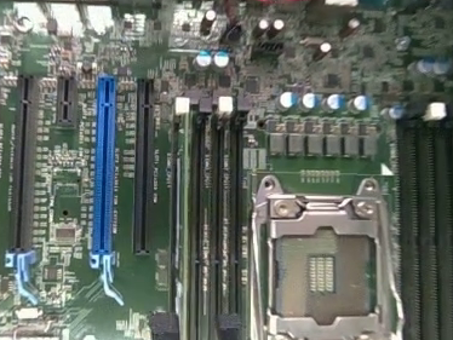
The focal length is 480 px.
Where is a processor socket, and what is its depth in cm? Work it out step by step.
Pixel: (325, 300)
Endpoints: (249, 272), (392, 276)
Size in the image = √((392 - 249)² + (276 - 272)²) = 143 px
True size ≈ 7.9 cm
Distance = focal length × true size / size in the image = 480 × 7.9 / 143 = 26.5 cm
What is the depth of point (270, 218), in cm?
25.2
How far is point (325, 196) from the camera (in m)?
0.259
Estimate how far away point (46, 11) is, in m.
0.259
